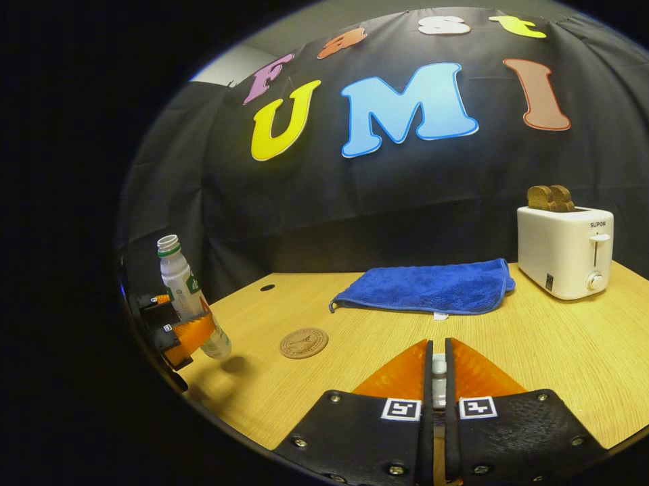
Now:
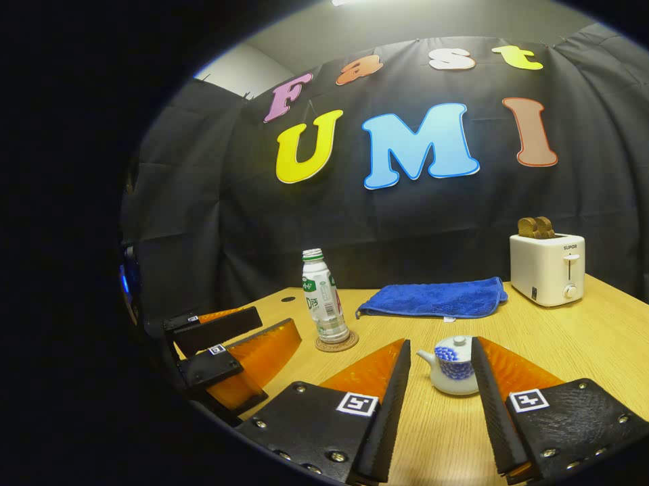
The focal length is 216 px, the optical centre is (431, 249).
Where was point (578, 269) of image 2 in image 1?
[606, 253]
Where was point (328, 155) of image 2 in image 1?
[303, 126]
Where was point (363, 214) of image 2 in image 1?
[342, 186]
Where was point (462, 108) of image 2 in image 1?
[456, 67]
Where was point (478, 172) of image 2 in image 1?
[476, 132]
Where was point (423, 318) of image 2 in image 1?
[408, 314]
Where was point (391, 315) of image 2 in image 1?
[371, 308]
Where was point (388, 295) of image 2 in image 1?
[369, 281]
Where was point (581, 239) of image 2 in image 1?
[610, 215]
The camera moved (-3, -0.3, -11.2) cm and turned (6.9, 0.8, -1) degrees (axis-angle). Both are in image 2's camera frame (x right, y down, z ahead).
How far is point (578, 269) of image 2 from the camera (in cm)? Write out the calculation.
In image 1: (606, 253)
Lens distortion: too large to triangulate
Depth by eye: about 39.8 cm
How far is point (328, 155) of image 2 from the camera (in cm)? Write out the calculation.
In image 1: (303, 126)
Lens distortion: too large to triangulate
Depth by eye: about 62.3 cm
